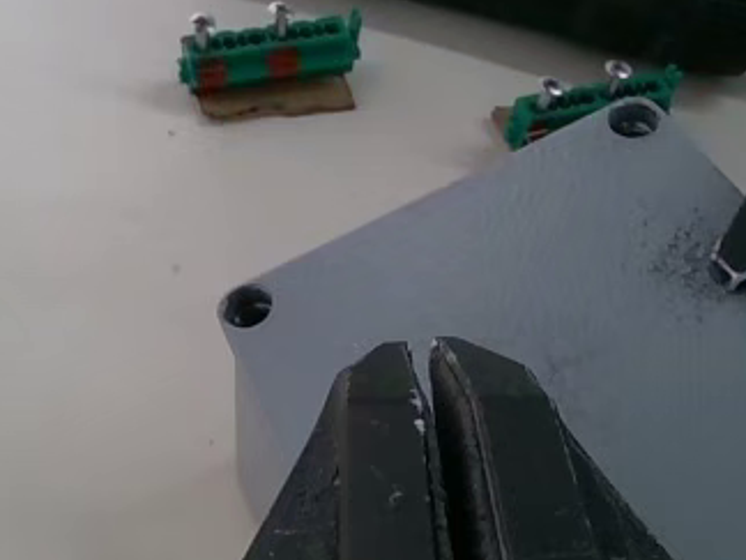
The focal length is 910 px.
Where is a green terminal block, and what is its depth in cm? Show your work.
Position in the image: (530, 104)
Edges: (508, 125), (680, 80)
Span in pixels = sqrt((680 - 508)**2 + (125 - 80)**2) = 178 px
Real span ~ 4.6 cm
Distance = focal length * real span / span in pixels = 910 * 4.6 / 178 = 23.5 cm
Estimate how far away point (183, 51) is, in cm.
22.8
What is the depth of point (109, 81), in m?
0.235
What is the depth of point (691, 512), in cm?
11.1
